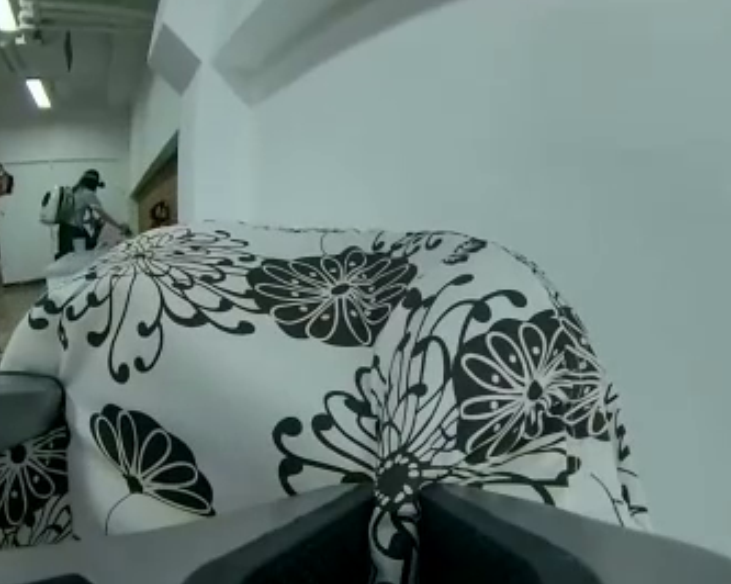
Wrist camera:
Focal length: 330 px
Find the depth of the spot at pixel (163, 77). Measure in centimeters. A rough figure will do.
113
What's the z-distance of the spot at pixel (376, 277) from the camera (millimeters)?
155
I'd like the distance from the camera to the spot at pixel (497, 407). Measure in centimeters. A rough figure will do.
10
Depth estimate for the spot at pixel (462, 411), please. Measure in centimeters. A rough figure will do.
10
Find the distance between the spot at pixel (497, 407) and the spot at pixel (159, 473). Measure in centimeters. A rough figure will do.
14
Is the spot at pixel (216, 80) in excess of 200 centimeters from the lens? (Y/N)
N
